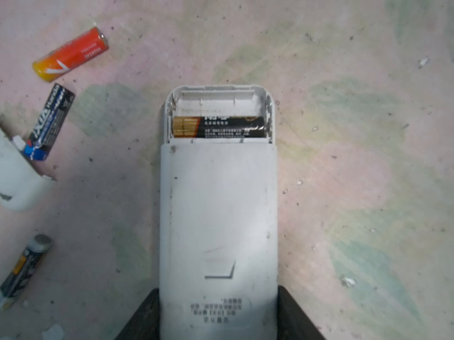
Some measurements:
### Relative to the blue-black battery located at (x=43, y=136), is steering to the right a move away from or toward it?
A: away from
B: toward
A

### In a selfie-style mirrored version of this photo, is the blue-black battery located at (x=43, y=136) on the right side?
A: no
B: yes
B

